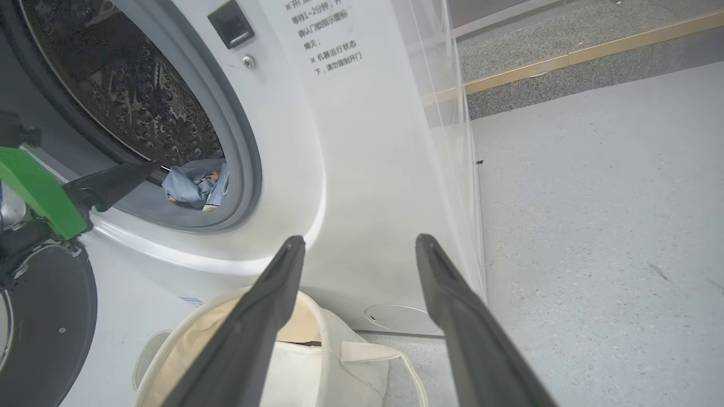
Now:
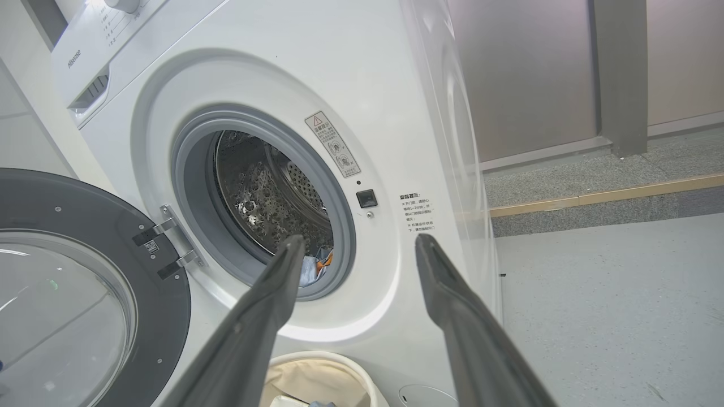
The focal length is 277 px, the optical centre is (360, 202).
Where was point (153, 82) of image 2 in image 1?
out of view
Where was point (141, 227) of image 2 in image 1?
out of view
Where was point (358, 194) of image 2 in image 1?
[214, 20]
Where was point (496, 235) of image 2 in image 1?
[472, 117]
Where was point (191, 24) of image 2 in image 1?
out of view
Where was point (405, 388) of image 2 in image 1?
[372, 308]
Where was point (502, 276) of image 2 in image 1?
[479, 163]
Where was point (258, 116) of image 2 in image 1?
out of view
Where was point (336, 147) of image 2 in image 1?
out of view
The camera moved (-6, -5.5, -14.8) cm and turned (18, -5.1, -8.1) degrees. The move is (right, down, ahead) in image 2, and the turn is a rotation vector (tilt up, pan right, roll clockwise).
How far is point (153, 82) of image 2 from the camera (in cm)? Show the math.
In image 1: out of view, so can't triangulate
Depth by eye ≈ 36.8 cm
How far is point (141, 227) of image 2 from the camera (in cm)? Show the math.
In image 1: out of view, so can't triangulate
Depth by eye ≈ 47.6 cm
